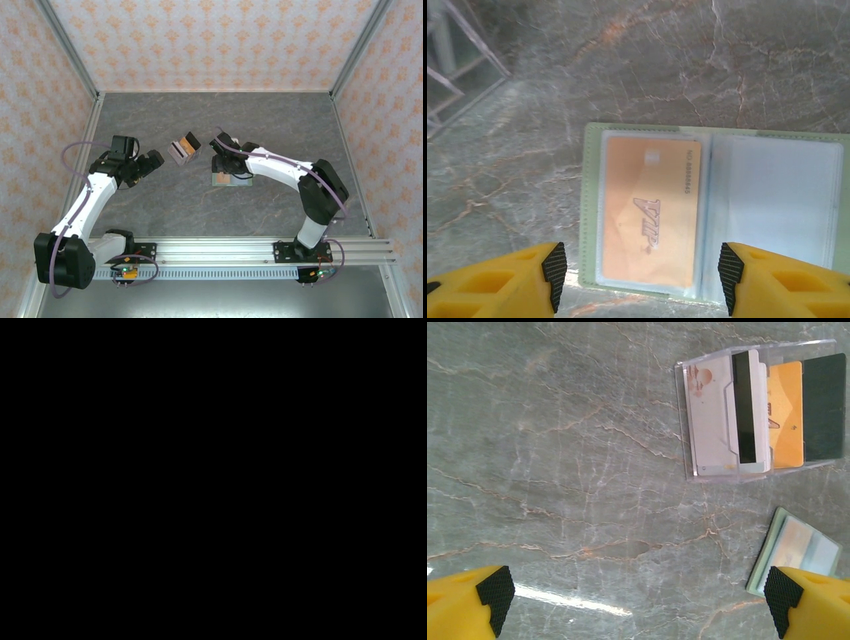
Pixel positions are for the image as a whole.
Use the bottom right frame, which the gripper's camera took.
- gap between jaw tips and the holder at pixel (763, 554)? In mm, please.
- Close to 253 mm.
